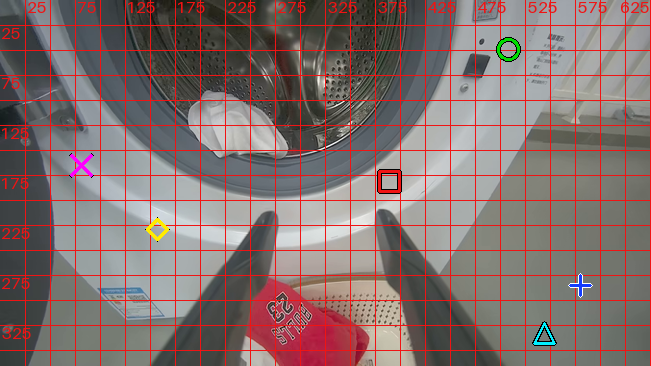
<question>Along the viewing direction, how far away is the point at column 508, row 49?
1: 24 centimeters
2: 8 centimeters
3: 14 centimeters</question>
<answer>1: 24 centimeters</answer>
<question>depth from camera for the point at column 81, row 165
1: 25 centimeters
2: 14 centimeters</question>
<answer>1: 25 centimeters</answer>
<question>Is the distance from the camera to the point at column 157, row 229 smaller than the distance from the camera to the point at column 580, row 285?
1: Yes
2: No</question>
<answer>1: Yes</answer>
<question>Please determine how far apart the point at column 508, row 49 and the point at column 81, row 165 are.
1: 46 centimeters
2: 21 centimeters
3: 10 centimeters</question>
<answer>1: 46 centimeters</answer>
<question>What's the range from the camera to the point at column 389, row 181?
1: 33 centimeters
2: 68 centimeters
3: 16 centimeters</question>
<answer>1: 33 centimeters</answer>
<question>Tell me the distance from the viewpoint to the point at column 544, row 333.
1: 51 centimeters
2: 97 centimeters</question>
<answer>1: 51 centimeters</answer>
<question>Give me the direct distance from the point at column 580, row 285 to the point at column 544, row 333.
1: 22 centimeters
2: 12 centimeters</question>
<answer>1: 22 centimeters</answer>
